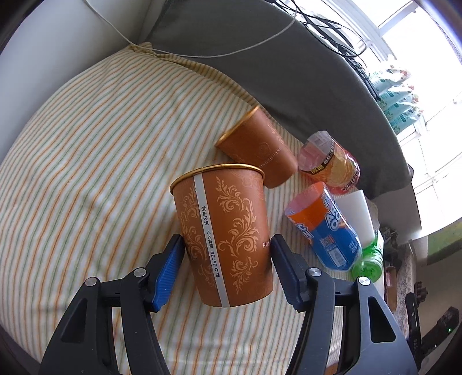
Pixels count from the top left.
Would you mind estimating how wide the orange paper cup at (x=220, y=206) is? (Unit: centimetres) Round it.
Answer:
That'd be about 5 centimetres.
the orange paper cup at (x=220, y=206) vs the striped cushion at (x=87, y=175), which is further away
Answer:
Probably the striped cushion.
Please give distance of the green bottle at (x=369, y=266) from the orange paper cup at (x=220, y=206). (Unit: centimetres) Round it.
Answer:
Around 31 centimetres.
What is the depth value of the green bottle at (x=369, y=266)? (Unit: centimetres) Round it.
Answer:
It's 22 centimetres away.
